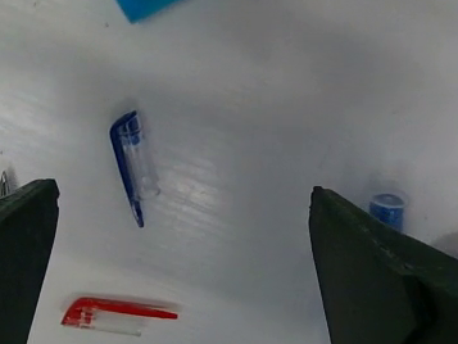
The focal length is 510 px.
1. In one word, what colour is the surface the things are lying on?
White
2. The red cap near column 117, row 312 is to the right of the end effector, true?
no
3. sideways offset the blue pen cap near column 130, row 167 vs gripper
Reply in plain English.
Compared with the fingertips, the blue pen cap near column 130, row 167 sits off to the side by 2.2 centimeters to the left.
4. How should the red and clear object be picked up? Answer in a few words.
Gently, by its long sides.
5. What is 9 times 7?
9 times 7 is 63.
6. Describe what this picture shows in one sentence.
A gripper's two dark fingers are over a pale surface with a red and clear pen cap, a blue and clear pen cap, and a few other small items partly in view.
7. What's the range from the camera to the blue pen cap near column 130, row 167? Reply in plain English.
The estimated depth of the blue pen cap near column 130, row 167 from the camera is 20.1 centimeters.
